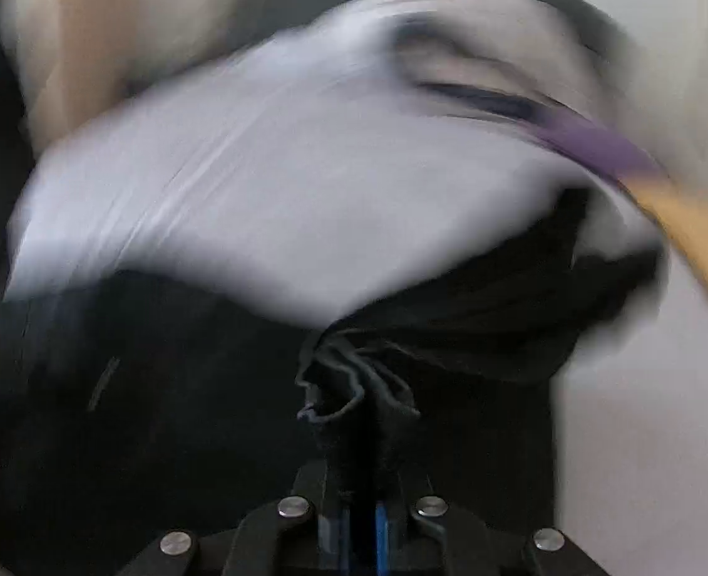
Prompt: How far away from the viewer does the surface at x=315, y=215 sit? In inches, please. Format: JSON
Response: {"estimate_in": 14.1}

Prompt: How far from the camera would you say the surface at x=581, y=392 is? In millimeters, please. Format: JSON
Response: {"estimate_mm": 225}

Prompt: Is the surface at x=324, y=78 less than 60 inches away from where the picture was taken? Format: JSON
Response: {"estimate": true}

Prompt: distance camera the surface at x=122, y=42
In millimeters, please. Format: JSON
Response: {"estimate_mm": 1256}

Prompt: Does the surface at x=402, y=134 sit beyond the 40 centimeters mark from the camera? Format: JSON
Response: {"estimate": true}

